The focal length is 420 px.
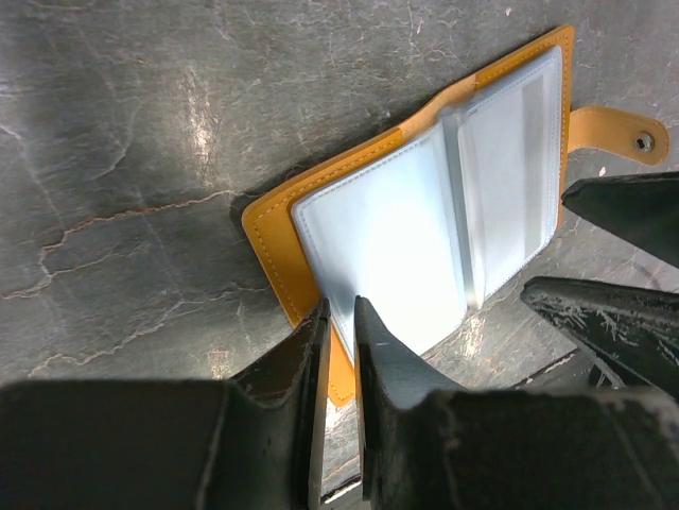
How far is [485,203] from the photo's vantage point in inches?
6.57

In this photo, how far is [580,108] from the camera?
0.199 m

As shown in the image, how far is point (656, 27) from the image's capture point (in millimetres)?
215

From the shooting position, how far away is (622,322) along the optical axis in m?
0.124

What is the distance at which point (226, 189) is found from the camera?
0.382 feet

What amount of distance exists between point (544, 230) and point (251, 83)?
0.518 ft

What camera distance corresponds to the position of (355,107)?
0.428ft

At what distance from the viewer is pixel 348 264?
144mm

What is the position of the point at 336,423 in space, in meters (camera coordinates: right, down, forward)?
(-0.004, 0.076, 0.189)

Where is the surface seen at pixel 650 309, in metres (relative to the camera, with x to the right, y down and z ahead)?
(0.087, 0.015, 0.117)

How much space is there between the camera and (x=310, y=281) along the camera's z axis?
0.140 meters

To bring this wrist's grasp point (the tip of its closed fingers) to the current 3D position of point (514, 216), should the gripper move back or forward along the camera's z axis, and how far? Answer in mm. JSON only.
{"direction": "forward", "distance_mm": 33}

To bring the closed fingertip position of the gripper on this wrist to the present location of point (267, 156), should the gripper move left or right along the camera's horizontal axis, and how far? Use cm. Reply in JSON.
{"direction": "left", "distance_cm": 2.0}

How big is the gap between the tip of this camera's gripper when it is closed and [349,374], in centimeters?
3.8

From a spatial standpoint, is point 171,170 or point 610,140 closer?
point 171,170

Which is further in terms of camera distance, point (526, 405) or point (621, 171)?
point (621, 171)

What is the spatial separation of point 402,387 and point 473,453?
4.4 cm

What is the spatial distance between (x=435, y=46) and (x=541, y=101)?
0.058 metres

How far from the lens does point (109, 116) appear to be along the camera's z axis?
0.308 ft

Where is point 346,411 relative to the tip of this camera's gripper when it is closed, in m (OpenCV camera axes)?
(0.002, 0.051, 0.040)

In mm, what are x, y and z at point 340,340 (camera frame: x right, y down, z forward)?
(-2, 32, 159)

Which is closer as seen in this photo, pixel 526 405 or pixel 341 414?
pixel 526 405

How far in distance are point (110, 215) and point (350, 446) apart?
0.514 feet

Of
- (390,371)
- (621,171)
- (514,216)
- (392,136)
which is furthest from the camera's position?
(621,171)

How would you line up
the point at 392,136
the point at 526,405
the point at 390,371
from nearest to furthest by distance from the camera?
the point at 526,405, the point at 390,371, the point at 392,136

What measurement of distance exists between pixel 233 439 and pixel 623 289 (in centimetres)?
13.1

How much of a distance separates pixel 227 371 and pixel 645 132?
19.9cm
